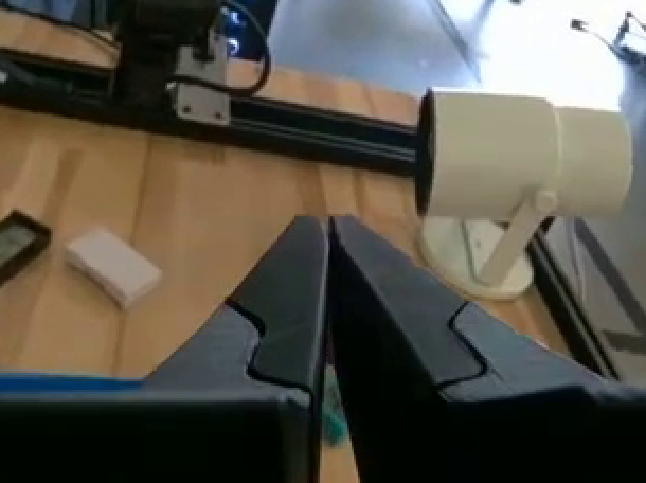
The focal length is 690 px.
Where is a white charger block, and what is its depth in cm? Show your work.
Position in the image: (123, 274)
Endpoints: (80, 238), (147, 293)
Span in pixels = √((147 - 80)² + (293 - 238)²) = 87 px
True span ≈ 6.5 cm
Depth = focal length · true span / span in pixels = 690 · 6.5 / 87 = 51.6 cm
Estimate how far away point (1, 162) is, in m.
0.57
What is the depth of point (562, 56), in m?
3.74
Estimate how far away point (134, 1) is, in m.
0.57
